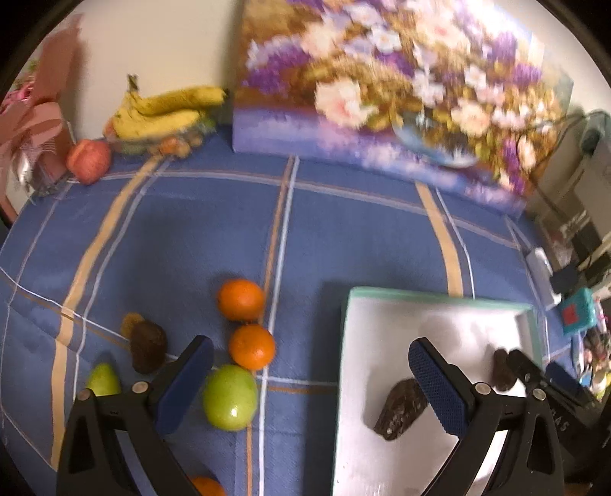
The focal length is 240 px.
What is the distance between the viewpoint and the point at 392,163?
12.59 inches

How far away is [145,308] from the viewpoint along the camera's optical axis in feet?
0.59

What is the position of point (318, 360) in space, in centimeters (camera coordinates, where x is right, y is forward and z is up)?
(0.8, 18.7, -7.8)

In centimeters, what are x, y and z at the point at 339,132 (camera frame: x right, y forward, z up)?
(4.3, 29.0, 19.2)

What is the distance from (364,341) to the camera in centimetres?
19.8

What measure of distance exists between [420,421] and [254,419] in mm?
147

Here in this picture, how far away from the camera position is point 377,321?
0.685ft

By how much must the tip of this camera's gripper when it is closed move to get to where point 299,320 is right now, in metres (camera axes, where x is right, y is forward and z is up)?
(-0.008, 0.071, -0.011)

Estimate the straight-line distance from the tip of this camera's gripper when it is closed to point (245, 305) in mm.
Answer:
63

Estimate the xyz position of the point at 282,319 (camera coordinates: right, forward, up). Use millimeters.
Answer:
(-23, 200, -44)

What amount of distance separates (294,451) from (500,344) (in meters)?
0.27

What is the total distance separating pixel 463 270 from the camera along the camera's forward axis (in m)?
0.25

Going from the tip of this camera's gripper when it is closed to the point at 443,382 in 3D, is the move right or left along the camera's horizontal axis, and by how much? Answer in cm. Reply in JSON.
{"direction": "right", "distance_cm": 5.2}

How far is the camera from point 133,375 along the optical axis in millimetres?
147

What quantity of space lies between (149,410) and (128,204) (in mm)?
293

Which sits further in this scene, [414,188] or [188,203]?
[414,188]

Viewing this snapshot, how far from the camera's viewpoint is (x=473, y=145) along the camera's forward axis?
0.27 m

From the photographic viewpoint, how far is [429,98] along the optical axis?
0.767 feet

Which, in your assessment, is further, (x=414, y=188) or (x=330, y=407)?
(x=414, y=188)

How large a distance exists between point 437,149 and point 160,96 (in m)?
0.45

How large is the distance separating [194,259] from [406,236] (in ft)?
0.79

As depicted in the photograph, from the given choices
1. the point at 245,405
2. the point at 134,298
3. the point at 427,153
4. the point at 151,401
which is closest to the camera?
the point at 151,401

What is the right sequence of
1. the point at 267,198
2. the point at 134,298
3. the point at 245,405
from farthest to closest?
the point at 267,198, the point at 134,298, the point at 245,405

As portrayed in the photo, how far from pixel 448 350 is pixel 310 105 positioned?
344mm

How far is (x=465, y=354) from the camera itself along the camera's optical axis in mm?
202

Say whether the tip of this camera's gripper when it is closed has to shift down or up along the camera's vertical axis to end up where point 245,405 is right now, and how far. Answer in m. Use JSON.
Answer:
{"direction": "down", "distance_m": 0.058}

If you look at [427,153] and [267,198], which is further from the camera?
[427,153]
